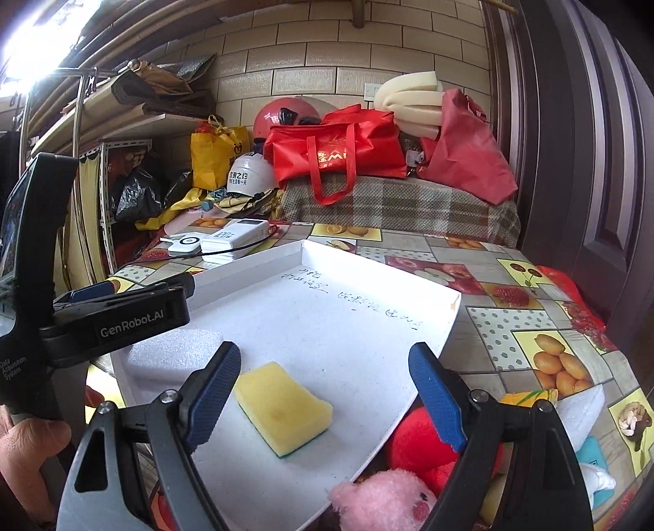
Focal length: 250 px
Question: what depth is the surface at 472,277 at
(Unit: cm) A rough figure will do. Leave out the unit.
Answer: 39

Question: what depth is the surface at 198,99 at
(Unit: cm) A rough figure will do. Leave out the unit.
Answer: 77

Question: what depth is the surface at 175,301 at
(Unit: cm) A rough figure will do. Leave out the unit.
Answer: 11

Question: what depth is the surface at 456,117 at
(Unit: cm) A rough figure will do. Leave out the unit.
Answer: 52

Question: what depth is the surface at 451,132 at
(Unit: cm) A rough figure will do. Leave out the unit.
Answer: 55

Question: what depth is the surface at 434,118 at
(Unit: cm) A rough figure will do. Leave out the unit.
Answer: 61

